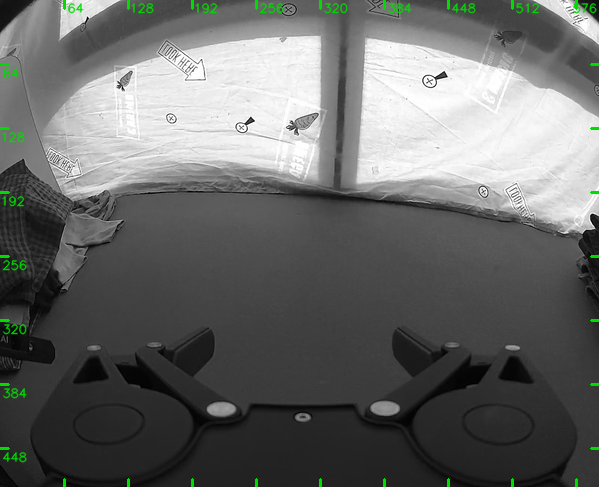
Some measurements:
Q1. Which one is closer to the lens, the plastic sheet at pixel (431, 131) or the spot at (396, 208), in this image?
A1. The plastic sheet at pixel (431, 131).

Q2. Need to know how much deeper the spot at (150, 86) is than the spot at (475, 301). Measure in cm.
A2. 11.4 cm.

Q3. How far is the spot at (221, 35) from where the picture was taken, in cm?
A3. 41.3 cm.

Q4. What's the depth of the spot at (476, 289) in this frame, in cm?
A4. 41.1 cm.

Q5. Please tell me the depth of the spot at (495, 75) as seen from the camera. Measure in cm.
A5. 37.1 cm.

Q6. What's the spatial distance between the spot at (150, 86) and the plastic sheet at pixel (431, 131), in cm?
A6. 66.1 cm.

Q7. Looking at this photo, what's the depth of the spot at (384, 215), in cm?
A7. 57.6 cm.

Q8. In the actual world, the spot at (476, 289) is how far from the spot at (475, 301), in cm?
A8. 3.0 cm.

